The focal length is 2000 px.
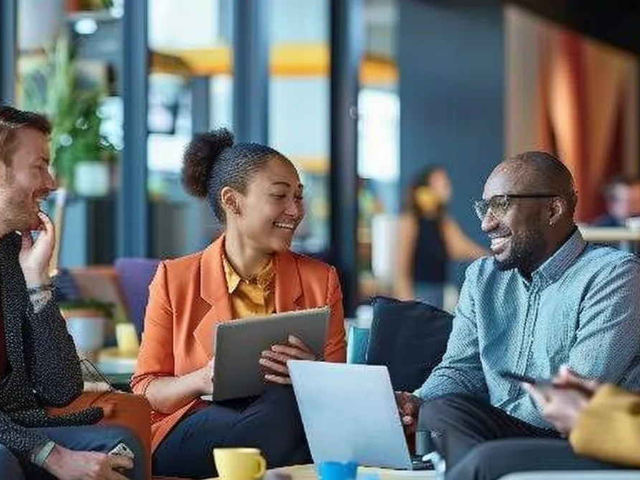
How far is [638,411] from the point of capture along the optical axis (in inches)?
110

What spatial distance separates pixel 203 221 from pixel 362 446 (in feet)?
20.7

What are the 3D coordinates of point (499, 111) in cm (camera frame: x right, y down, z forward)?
(119, -85, 1322)

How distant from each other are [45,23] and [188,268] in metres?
3.87

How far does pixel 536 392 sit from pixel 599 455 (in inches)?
5.7

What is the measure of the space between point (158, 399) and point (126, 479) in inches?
25.0

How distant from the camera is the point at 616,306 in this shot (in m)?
4.04

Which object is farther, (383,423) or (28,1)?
(28,1)

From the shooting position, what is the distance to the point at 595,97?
1688 cm

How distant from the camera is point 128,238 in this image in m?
9.23

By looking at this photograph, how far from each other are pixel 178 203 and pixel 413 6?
399 cm

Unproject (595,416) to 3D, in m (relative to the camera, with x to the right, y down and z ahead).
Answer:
(0.39, 0.25, 2.80)

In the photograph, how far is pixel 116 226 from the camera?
9.25 m

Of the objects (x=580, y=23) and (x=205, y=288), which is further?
(x=580, y=23)

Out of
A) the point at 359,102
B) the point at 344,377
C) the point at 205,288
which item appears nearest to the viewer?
the point at 344,377

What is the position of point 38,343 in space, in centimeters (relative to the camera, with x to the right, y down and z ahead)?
(-59, 22, 428)

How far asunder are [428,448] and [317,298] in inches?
34.1

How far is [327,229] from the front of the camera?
36.4 ft

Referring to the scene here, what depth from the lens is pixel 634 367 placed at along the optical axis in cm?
414

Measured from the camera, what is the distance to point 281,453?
14.7 ft

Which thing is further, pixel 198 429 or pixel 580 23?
pixel 580 23

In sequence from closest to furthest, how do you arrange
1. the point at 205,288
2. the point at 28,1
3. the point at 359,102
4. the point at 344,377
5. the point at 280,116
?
the point at 344,377
the point at 205,288
the point at 28,1
the point at 359,102
the point at 280,116

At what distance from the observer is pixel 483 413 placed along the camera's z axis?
3.72m
